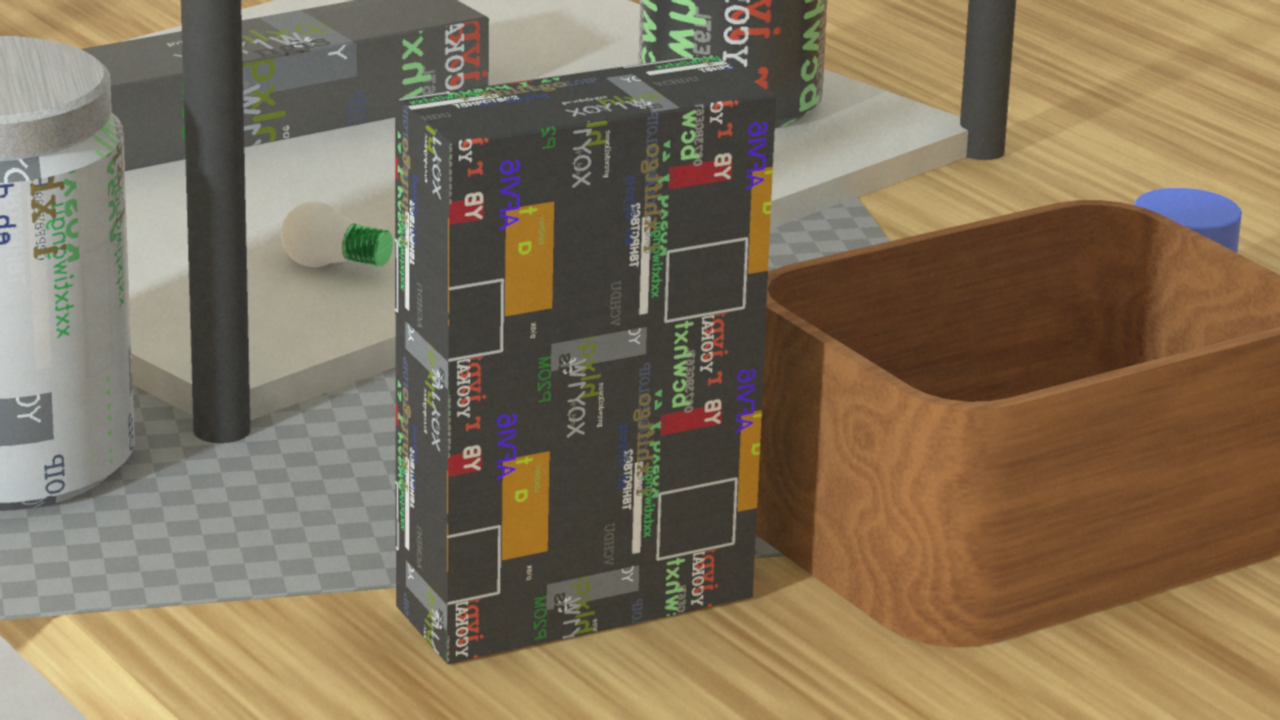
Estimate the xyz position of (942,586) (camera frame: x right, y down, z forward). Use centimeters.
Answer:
(9.1, 6.8, 103.3)

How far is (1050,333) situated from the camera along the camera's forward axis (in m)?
1.172

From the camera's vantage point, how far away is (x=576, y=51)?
148.6 cm

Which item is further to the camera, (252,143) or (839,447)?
(252,143)

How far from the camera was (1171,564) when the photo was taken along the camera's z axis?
42.31 inches

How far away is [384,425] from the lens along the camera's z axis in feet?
3.839

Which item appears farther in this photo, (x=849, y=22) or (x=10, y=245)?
(x=849, y=22)

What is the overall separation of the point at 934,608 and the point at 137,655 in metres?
0.240

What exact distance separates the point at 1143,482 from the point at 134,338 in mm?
366

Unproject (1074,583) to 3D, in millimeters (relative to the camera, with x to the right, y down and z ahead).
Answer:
(133, 69, 1054)

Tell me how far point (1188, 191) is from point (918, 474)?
299 millimetres

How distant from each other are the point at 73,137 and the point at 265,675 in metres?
0.182

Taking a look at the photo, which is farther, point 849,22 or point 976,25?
point 849,22

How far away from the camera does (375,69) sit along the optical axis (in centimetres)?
139.1

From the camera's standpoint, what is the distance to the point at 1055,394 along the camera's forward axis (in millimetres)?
1018

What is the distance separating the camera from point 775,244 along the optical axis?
1.326 metres

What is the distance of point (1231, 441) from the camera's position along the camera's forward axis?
1.069m
